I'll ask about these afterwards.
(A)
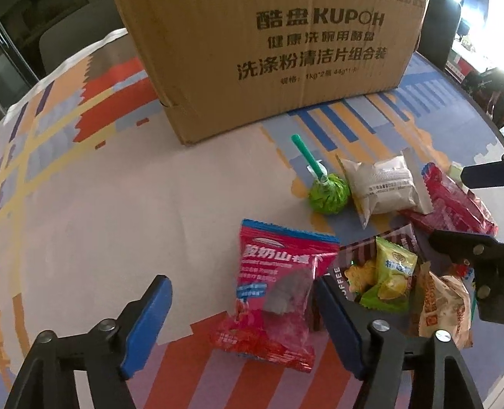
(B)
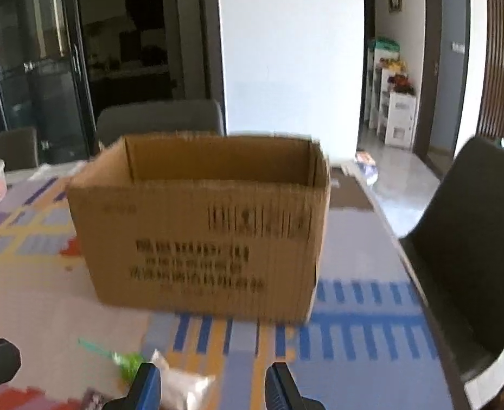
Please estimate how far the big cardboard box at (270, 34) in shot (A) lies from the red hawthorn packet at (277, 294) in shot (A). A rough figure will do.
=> 15 centimeters
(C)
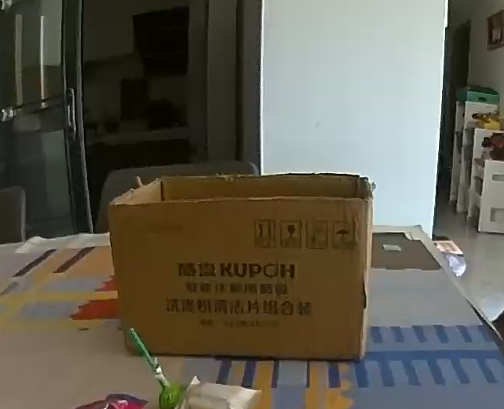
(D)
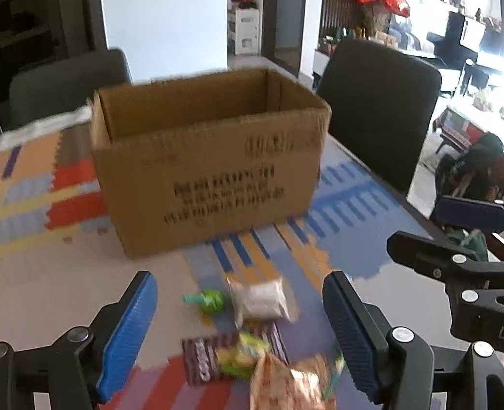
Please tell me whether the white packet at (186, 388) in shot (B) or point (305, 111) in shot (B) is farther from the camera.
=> point (305, 111) in shot (B)
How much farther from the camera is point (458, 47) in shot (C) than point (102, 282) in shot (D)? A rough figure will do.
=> 453 centimeters
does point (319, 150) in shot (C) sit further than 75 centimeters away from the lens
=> yep
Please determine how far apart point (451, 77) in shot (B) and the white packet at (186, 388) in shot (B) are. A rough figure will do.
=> 373 centimeters
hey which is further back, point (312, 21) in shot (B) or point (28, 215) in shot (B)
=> point (312, 21) in shot (B)
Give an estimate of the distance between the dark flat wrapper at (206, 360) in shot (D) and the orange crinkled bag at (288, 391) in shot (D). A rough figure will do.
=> 8 centimeters
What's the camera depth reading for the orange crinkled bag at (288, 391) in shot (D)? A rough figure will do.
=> 20 centimeters
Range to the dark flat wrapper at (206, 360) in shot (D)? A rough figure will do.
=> 24 centimeters
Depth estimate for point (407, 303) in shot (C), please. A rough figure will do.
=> 54 centimeters
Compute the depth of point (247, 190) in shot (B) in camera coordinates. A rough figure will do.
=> 26 centimeters
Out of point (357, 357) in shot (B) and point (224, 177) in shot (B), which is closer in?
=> point (357, 357) in shot (B)
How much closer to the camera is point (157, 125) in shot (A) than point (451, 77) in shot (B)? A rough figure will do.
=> 267 centimeters
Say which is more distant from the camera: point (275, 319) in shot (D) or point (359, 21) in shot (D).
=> point (359, 21) in shot (D)
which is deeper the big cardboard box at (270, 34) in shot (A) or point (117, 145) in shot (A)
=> point (117, 145) in shot (A)
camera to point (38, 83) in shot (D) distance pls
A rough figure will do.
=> 63 centimeters
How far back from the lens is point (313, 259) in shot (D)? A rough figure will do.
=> 34 centimeters
